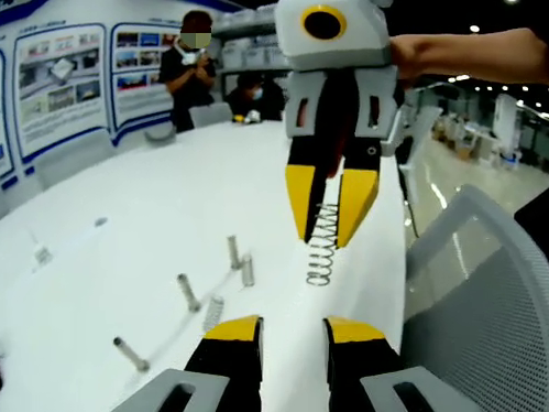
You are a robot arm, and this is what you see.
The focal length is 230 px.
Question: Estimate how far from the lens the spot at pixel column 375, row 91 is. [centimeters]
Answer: 13.0

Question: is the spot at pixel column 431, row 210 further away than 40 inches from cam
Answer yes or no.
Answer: Yes.

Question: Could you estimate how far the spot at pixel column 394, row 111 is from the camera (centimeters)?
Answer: 12.3

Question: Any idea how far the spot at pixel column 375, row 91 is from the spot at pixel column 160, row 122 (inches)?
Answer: 103.9

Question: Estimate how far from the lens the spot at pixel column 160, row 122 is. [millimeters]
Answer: 2247

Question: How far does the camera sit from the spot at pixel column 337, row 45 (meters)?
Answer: 0.120

